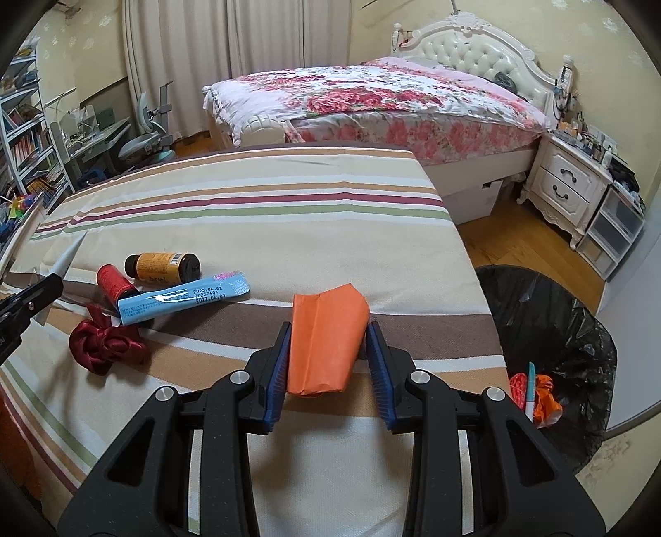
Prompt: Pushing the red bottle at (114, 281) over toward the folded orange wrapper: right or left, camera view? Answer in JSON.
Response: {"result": "right"}

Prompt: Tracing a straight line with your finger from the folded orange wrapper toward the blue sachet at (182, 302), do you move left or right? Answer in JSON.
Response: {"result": "left"}

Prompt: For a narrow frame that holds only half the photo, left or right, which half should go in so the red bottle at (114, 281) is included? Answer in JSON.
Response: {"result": "left"}

